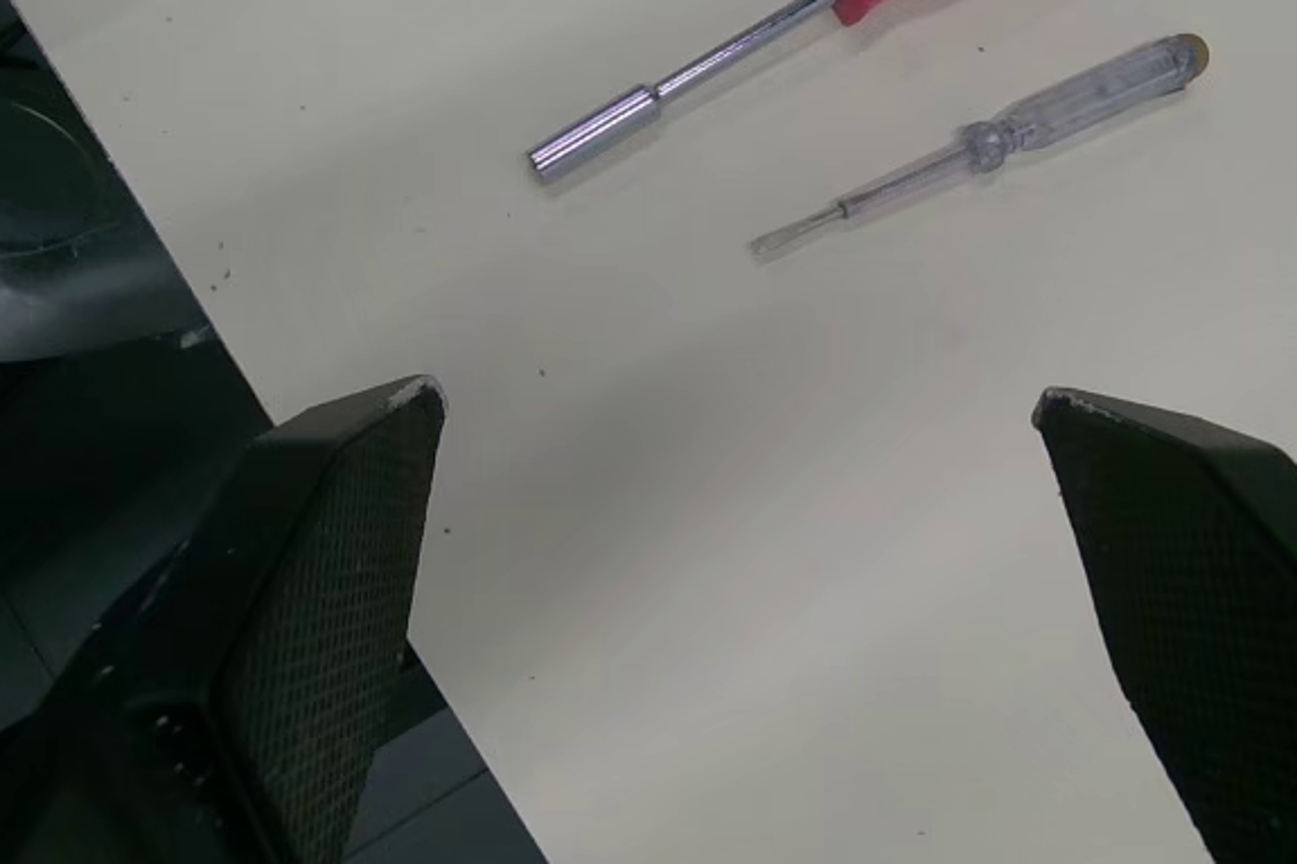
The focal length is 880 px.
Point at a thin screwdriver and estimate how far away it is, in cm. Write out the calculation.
Location: (1167, 64)
Endpoints: (749, 246), (1207, 48)
Apparent size = sqrt((1207 - 749)**2 + (246 - 48)**2) = 499 px
Real size ~ 13.3 cm
Depth = focal length * real size / apparent size = 880 * 13.3 / 499 = 23.5 cm
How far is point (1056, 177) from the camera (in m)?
0.23
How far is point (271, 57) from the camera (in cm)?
20.5
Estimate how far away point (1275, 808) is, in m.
0.07
